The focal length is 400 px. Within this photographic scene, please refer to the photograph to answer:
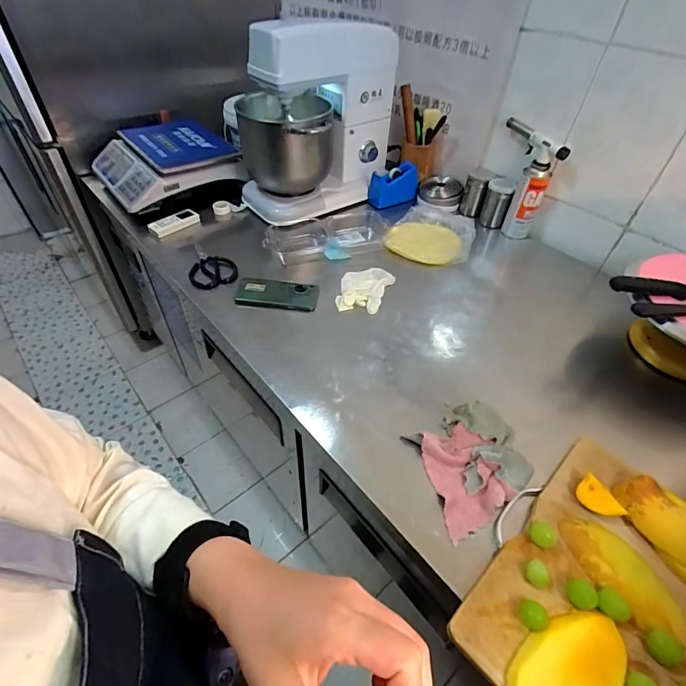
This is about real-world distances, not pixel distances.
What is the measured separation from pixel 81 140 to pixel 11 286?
1.166 meters

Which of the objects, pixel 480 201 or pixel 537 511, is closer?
pixel 537 511

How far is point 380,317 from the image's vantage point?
80.1cm

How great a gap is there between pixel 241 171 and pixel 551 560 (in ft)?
3.443

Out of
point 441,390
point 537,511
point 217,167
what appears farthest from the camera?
point 217,167

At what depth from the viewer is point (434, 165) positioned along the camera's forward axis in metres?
1.142

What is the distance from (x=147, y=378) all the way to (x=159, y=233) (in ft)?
2.672

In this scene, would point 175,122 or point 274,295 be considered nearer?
point 274,295

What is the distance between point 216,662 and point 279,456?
1096 millimetres

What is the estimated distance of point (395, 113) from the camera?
1187 millimetres

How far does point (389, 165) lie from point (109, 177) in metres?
0.797

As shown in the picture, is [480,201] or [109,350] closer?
[480,201]

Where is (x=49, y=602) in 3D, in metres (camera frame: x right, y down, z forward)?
(-0.141, 0.125, 0.191)

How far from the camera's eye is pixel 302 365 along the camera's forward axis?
705mm

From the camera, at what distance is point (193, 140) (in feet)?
3.571

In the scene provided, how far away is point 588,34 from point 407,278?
561 mm

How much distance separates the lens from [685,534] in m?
0.483

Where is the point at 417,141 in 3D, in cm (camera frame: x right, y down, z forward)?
(20.7, -56.5, 112.2)

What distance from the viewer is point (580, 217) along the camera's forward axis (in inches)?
36.36

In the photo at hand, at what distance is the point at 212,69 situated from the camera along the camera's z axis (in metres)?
1.398

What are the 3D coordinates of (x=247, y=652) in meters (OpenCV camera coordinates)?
(-0.052, 0.169, 0.218)

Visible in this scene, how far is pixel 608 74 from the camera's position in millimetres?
788

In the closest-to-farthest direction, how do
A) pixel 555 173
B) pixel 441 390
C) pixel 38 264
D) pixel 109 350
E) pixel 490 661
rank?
pixel 490 661
pixel 441 390
pixel 555 173
pixel 109 350
pixel 38 264
